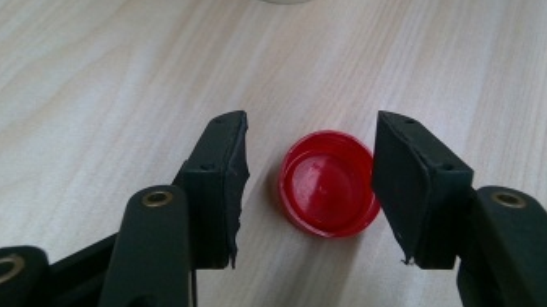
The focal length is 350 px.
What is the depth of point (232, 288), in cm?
10.7
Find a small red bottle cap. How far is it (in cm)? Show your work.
Location: (328, 182)
Endpoints: (328, 130), (328, 236)
Size in the image = 236 - 130 = 106 px
Actual size ≈ 3.4 cm
Depth = focal length × actual size / size in the image = 350 × 3.4 / 106 = 11.2 cm
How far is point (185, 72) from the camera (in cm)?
13.5
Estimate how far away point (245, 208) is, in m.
0.117
